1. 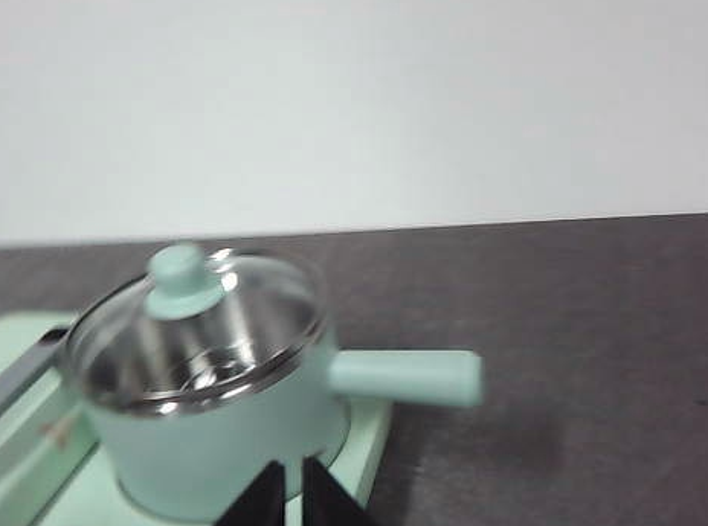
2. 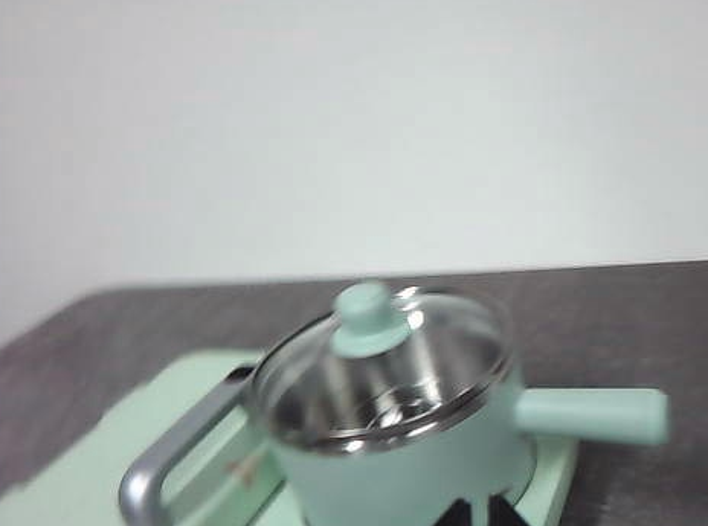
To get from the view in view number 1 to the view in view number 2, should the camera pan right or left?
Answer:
Left.
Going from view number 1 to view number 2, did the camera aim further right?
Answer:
No.
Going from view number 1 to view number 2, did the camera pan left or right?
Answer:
Left.
